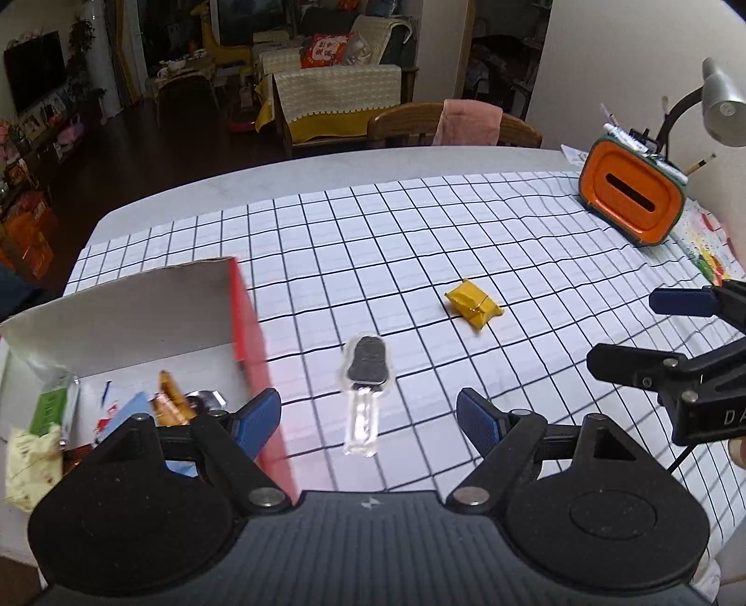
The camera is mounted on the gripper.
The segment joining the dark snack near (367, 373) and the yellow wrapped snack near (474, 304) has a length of 12.8 cm.
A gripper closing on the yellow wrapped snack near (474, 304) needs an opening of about 4.6 cm.
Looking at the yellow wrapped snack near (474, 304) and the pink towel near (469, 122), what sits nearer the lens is the yellow wrapped snack.
